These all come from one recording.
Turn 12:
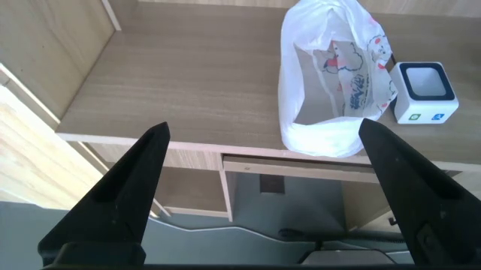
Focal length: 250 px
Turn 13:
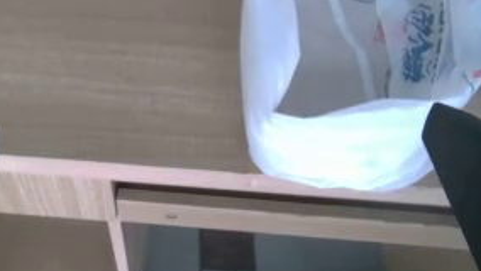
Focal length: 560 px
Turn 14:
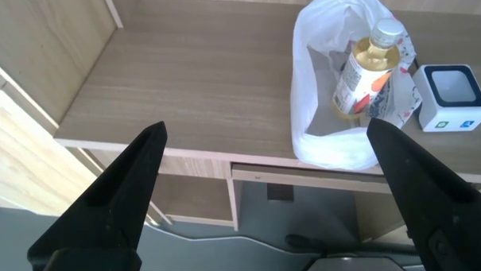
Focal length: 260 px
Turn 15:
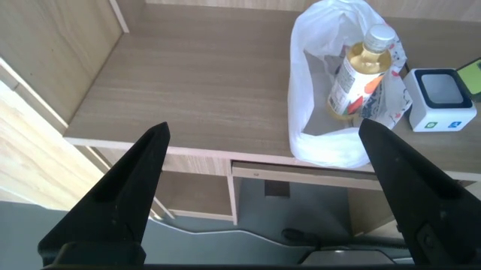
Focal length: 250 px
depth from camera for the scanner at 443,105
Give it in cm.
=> Estimated at 43.3 cm.
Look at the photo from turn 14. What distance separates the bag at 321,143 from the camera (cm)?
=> Depth: 35.5 cm.
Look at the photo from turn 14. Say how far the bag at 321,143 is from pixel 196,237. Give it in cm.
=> About 81.9 cm.
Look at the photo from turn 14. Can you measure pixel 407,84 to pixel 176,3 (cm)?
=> My estimate is 56.7 cm.
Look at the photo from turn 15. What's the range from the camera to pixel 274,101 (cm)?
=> 50.0 cm, roughly.
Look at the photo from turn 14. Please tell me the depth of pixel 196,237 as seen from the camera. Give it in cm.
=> 101.8 cm from the camera.
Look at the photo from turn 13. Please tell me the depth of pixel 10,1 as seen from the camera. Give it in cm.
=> Its depth is about 51.8 cm.
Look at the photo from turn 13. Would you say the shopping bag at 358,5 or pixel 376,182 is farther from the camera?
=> The more distant is the shopping bag at 358,5.
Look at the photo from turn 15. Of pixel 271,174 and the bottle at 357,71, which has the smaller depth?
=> It's the bottle at 357,71.
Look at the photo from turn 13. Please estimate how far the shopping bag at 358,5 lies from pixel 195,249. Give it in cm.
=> My estimate is 70.0 cm.
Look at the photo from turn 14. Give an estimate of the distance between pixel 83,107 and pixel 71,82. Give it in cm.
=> Roughly 5.5 cm.
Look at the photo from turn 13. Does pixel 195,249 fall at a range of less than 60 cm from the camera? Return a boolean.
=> False
